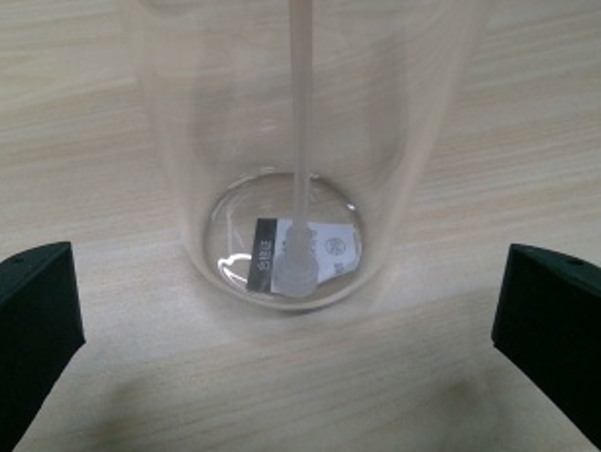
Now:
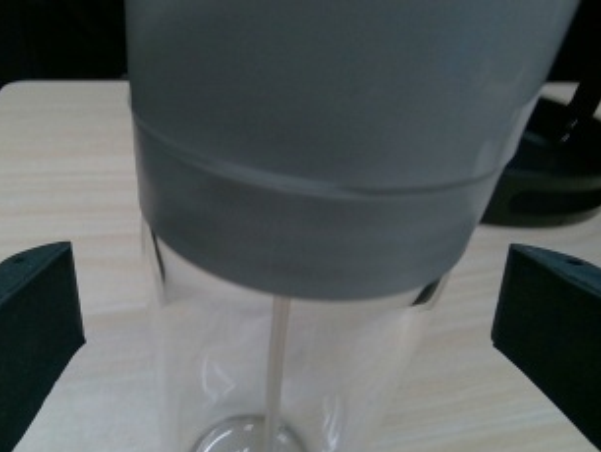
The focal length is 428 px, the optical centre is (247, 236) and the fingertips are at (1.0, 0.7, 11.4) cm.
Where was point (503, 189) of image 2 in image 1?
out of view
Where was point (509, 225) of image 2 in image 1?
out of view
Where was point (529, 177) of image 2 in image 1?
out of view
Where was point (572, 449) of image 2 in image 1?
out of view
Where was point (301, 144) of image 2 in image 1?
out of view
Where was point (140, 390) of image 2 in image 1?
[148, 156]
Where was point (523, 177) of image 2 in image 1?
out of view
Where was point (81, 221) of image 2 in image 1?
[67, 4]
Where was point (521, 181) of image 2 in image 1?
out of view
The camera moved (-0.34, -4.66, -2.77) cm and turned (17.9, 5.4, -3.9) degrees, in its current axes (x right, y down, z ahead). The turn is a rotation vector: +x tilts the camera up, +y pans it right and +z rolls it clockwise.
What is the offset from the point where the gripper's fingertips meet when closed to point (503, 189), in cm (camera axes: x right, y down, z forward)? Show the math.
Same point in image 1: out of view, so can't triangulate
Estimated depth: about 27.4 cm
Right of the camera = (x - centre x) * depth / focal length = (503 - 247) * 27.4 / 428 = 16.4 cm
Down from the camera = (y - centre y) * depth / focal length = (189 - 236) * 27.4 / 428 = -3.0 cm
Offset = (right, down, depth) - fingertips = (16.4, -3.0, 27.4) - (1.0, 0.7, 11.4) = (15.4, -3.7, 16.0) cm
Between the fingers? no
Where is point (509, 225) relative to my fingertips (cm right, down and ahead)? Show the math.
Same point in image 1: out of view, so can't triangulate
Estimated depth: about 29.2 cm
Right of the camera = (x - centre x) * depth / focal length = (509 - 247) * 29.2 / 428 = 17.9 cm
Down from the camera = (y - centre y) * depth / focal length = (225 - 236) * 29.2 / 428 = -0.8 cm
Offset = (right, down, depth) - fingertips = (17.9, -0.8, 29.2) - (1.0, 0.7, 11.4) = (16.9, -1.5, 17.8) cm
Between the fingers? no
